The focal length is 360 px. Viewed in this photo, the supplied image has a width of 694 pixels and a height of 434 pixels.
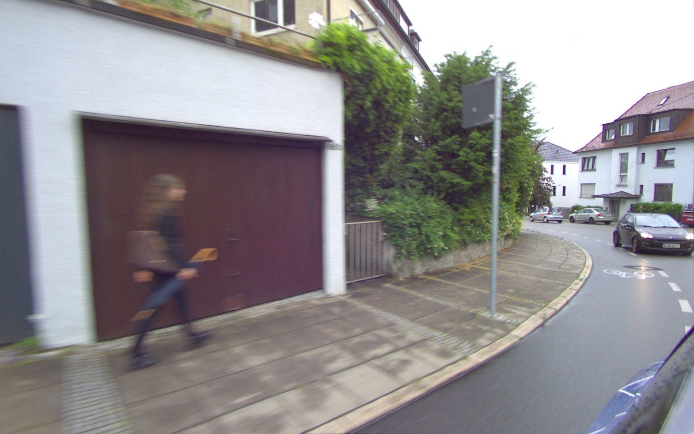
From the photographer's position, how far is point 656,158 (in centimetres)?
3324

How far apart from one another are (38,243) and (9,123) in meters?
1.04

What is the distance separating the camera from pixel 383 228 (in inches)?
267

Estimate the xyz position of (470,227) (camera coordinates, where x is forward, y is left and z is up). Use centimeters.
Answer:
(879, -313, -34)

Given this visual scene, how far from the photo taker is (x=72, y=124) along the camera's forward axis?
3351mm

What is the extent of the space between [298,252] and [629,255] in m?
12.9

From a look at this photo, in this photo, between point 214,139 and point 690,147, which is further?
point 690,147

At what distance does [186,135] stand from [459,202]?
6.52 metres

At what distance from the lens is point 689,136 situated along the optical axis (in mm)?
29767

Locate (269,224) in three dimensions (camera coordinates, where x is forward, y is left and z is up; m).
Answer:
(4.85, 0.98, -0.16)

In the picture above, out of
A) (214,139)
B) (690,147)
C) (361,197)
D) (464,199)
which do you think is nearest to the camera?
(214,139)

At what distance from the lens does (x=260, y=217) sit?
477cm

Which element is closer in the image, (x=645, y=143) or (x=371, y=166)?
(x=371, y=166)

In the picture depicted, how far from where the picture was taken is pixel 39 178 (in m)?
3.23

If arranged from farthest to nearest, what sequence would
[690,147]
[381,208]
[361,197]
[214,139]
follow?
[690,147], [361,197], [381,208], [214,139]

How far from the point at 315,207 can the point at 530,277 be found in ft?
16.7

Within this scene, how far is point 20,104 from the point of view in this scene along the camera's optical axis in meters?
3.12

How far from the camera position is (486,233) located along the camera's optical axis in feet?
30.8

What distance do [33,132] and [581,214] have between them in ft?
137

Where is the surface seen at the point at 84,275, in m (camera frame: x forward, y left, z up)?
(3.45, 2.49, -0.57)

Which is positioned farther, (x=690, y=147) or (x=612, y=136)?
(x=612, y=136)

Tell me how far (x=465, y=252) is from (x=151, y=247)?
24.8ft

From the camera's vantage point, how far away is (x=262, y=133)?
4.45 metres
